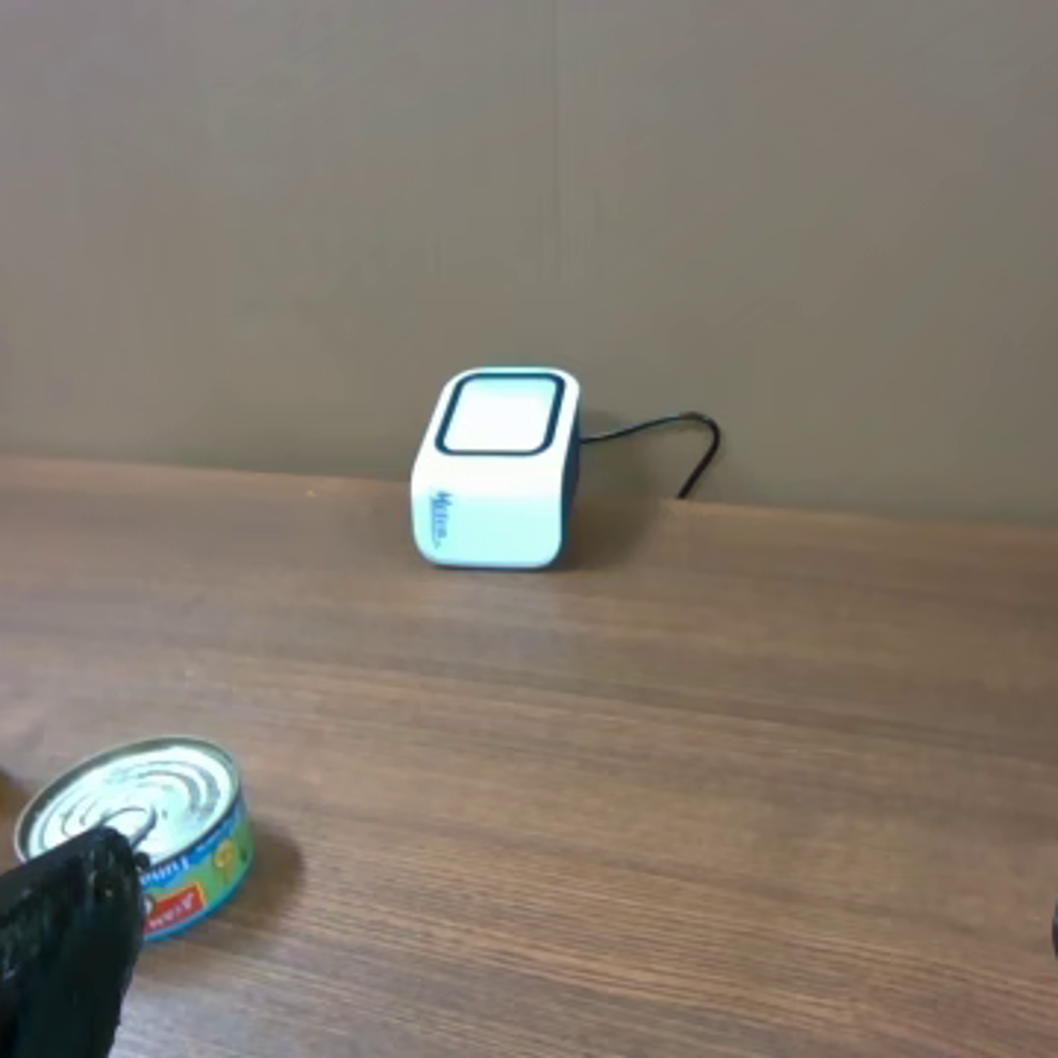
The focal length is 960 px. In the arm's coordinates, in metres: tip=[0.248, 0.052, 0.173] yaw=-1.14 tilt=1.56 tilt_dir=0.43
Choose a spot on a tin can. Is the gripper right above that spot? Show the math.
Tin can: pixel (154, 792)
Where the gripper would land: below the image
Offset right in the image ≈ -0.167 m
Offset up in the image ≈ 0.195 m
Image right, in the arm's axes = (cos(yaw), sin(yaw)) = (cos(-1.14), sin(-1.14)) = (0.418, -0.909)
Image up, in the arm's axes = (-sin(yaw), cos(yaw)) = (0.909, 0.418)
Move = offset right * image right + offset up * image up = -0.167 * (0.418, -0.909) + 0.195 * (0.909, 0.418) = (0.107, 0.233) m
Target = tip + move = (0.248, 0.052) + (0.107, 0.233) = (0.355, 0.285) m
Distance to move = sqrt(0.107^2 + 0.233^2) = 0.256 m
Lined up (within 0.02 m)? 0.256 >= 0.02, so no
